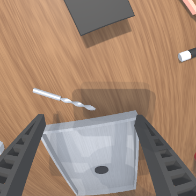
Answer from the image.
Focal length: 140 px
- Tell me the distance between the camera and point (109, 167). Answer in centimetres. Answer in JSON.
- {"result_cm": 19.3}
- is the tray at (95, 152) more distant from the lens than the block at (95, 0)
Answer in JSON.
- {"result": true}
- Where along the depth axis is the coin at (101, 170), counting from the camera in centimetres? Answer in JSON.
- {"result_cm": 19.2}
- depth of point (84, 138)
Answer in centimetres. Answer in JSON.
- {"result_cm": 16.3}
- distance from camera to point (117, 109) in centimetres? Answer in JSON.
- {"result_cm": 15.0}
- I want to know how far point (86, 76) is from the camera. Answer in centimetres. Answer in JSON.
- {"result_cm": 13.2}
- Could you estimate how far point (108, 62) is from the camera in centimetres? Answer in JSON.
- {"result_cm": 12.7}
- If I'm looking through this camera, how far away is point (136, 98) in centimetres? Answer in JSON.
- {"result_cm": 14.5}
